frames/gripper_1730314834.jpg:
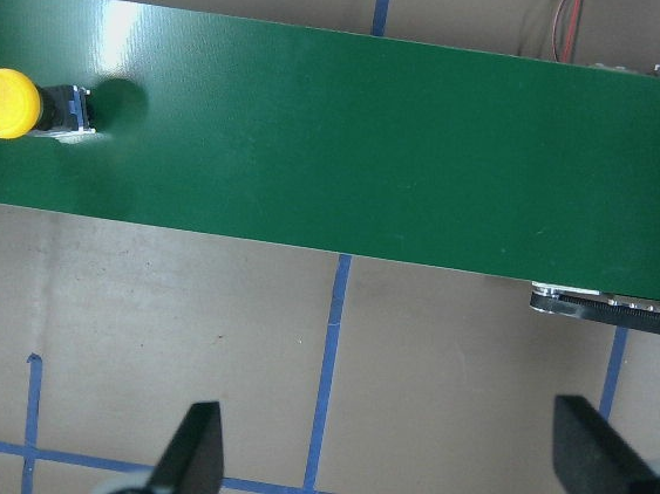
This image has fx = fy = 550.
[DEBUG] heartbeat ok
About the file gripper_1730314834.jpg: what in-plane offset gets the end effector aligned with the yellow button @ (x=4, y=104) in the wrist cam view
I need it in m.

Left: 0.205 meters and up: 0.102 meters.

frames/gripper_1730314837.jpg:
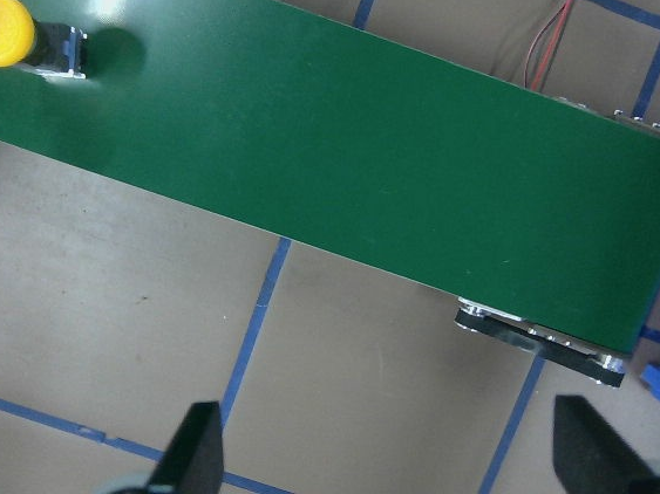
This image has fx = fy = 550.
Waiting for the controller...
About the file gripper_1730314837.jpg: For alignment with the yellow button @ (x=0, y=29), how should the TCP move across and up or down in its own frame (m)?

Left: 0.200 meters and up: 0.142 meters.

